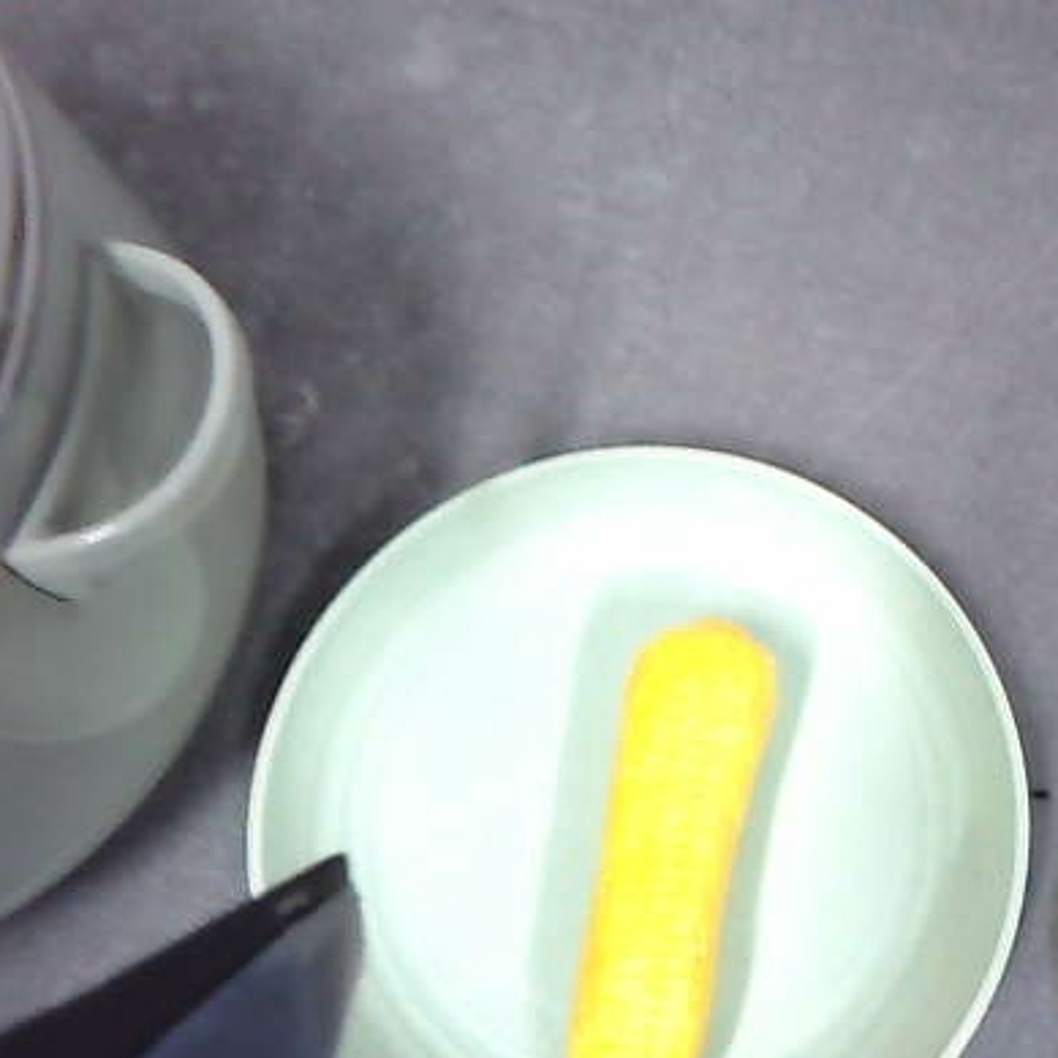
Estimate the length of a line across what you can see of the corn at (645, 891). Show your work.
Real span: about 3.1 cm
Opposite edges: (599, 884), (723, 905)
Span in pixels = sqrt((723 - 599)^2 + (905 - 884)^2) = 126 px
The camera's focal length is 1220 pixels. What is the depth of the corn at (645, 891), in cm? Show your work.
Distance = focal length * real span / span in pixels = 1220 * 3.1 / 126 = 30.0 cm
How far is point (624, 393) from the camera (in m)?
0.38
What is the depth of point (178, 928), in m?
0.34
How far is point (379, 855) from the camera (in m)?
0.34
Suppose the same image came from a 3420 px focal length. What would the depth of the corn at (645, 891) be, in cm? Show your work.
Distance = focal length * real span / span in pixels = 3420 * 3.1 / 126 = 84.1 cm
